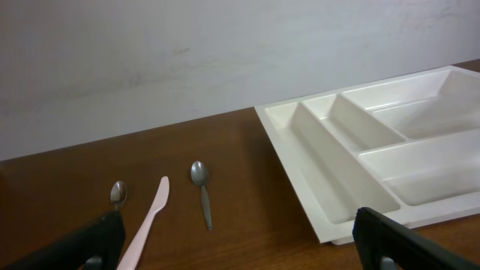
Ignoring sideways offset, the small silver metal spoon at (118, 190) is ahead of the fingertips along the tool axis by 24.9 centimetres.
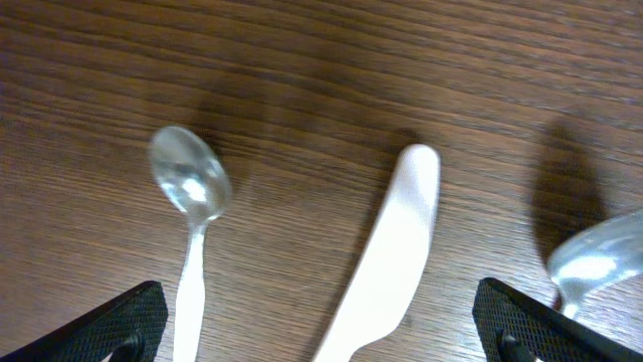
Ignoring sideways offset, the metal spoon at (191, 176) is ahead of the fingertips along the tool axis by 2.2 centimetres.
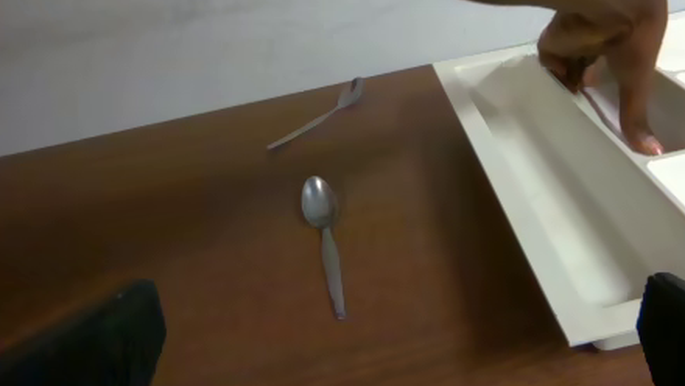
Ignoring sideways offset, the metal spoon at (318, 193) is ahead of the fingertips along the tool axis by 26.4 centimetres.
